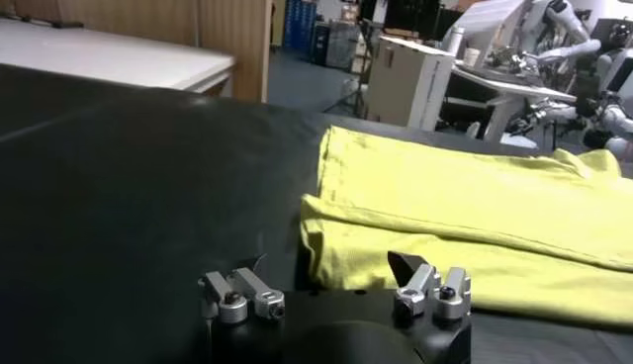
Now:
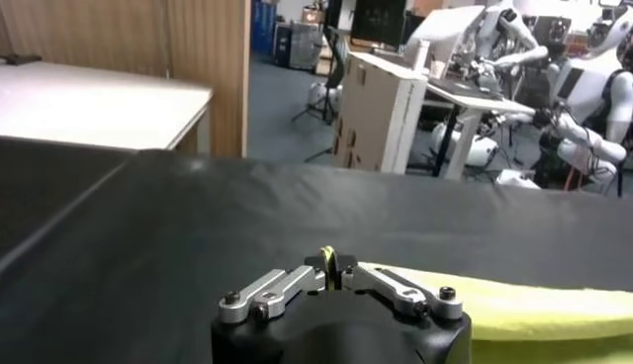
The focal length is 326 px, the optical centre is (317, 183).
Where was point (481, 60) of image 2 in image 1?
[523, 54]
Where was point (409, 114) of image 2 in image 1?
[434, 92]
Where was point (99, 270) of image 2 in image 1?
[80, 157]
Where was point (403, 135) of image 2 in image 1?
[426, 114]
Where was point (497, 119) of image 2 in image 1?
[537, 114]
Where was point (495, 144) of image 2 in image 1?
[534, 144]
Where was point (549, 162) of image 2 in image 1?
hidden
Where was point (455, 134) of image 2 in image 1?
[488, 128]
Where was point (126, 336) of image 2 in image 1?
[87, 201]
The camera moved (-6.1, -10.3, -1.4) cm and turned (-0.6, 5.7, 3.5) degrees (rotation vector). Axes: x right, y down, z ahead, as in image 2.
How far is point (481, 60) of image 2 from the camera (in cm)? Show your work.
Same point in image 1: (523, 54)
Lens distortion: small
Without the rotation = (523, 54) rotated by (0.6, -5.7, -3.5) degrees = (473, 46)
Shift in y = 46 − 60 = -14 px
Pixels from centre = 46 − 183 = -137 px
Depth = (focal length × move down − pixels from centre × move ahead) / shift = (326 × (-10.3) − (-137) × (-1.4)) / (-14) = (-3357.8 − 191.8) / (-14) = -3549.6 / (-14) = 253.5 cm
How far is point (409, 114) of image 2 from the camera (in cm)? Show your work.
Same point in image 1: (434, 92)
Lens distortion: small
Without the rotation = (434, 92) rotated by (0.6, -5.7, -3.5) degrees = (393, 85)
Shift in y = 85 − 114 = -29 px
Pixels from centre = 85 − 183 = -98 px
Depth = (focal length × move down − pixels from centre × move ahead) / shift = (326 × (-10.3) − (-98) × (-1.4)) / (-29) = (-3357.8 − 137.2) / (-29) = -3495 / (-29) = 120.5 cm
